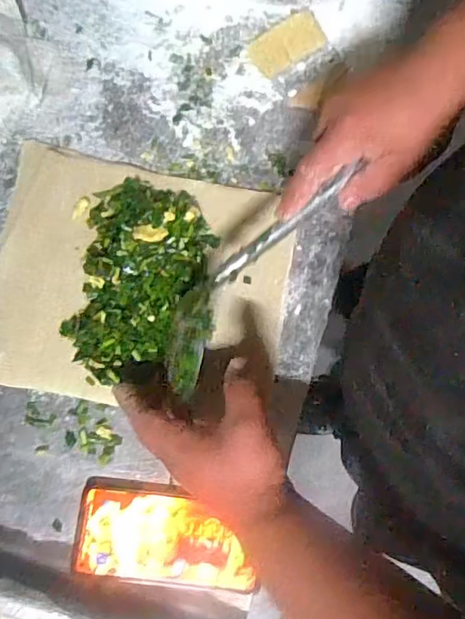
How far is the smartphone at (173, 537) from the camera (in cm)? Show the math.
Opposite edges: (72, 550), (254, 576)
Real size across the view ≈ 15.8 cm
Size in pixels = √((254 - 72)² + (576 - 550)²) = 184 px
Focal length ≈ 550 px
Distance from the camera = focal length × real size / size in pixels = 550 × 15.8 / 184 = 47.2 cm
